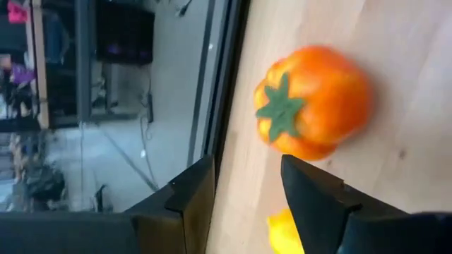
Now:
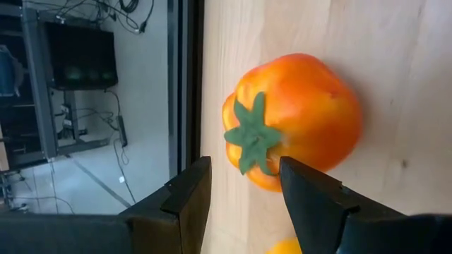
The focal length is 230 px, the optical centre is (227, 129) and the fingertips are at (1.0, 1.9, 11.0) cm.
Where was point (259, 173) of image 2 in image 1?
[285, 139]
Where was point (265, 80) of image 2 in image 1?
[291, 63]
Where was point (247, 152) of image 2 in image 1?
[275, 123]
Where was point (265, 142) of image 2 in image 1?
[290, 111]
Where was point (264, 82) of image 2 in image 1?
[290, 64]
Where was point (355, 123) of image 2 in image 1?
[365, 103]
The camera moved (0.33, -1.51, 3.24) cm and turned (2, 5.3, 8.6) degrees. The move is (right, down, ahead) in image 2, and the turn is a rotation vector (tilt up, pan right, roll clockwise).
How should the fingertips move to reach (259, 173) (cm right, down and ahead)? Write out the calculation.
Match in image 1: (285, 139)
Lens distortion: small
Corrected for the turn = (285, 139) rotated by (-2, -5.3, -8.6) degrees = (264, 140)
Parallax in y = 140 − 173 = -33 px
Pixels from centre = 140 − 129 = 11 px
Depth = (focal length × move down − pixels from centre × move ahead) ÷ parallax = (230 × (-1.51) − 11 × 3.24) ÷ (-33) = (-347.3 − 35.64) ÷ (-33) = -382.94 ÷ (-33) = 11.6 cm
Right of the camera = (x − centre x) × depth ÷ focal length = (259 − 227) × 11.6 ÷ 230 = 1.6 cm
Down from the camera = (y − centre y) × depth ÷ focal length = (173 − 129) × 11.6 ÷ 230 = 2.2 cm
From the fingertips = (right, down, depth) − fingertips = (1.6, 2.2, 11.6) − (1.0, 1.9, 11.0) = (0.6, 0.3, 0.6) cm
Between the fingers? yes
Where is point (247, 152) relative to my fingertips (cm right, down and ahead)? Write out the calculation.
Match in image 1: (275, 123)
Lens distortion: small
Corrected for the turn = (275, 123) rotated by (-2, -5.3, -8.6) degrees = (252, 126)
Parallax in y = 126 − 152 = -26 px
Pixels from centre = 126 − 129 = -3 px
Depth = (focal length × move down − pixels from centre × move ahead) ÷ parallax = (230 × (-1.51) − (-3) × 3.24) ÷ (-26) = (-347.3 − (-9.72)) ÷ (-26) = -337.58 ÷ (-26) = 13.0 cm
Right of the camera = (x − centre x) × depth ÷ focal length = (247 − 227) × 13.0 ÷ 230 = 1.1 cm
Down from the camera = (y − centre y) × depth ÷ focal length = (152 − 129) × 13.0 ÷ 230 = 1.3 cm
From the fingertips = (right, down, depth) − fingertips = (1.1, 1.3, 13.0) − (1.0, 1.9, 11.0) = (0.1, -0.6, 2.0) cm
Between the fingers? no
